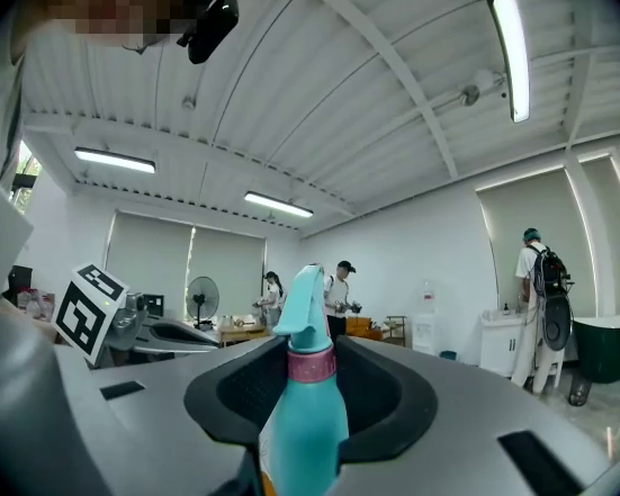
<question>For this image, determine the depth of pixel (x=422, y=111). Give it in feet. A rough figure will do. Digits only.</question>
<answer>3</answer>
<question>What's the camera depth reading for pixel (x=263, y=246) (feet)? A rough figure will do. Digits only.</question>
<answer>13</answer>
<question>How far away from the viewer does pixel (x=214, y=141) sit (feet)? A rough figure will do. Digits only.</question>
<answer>5</answer>
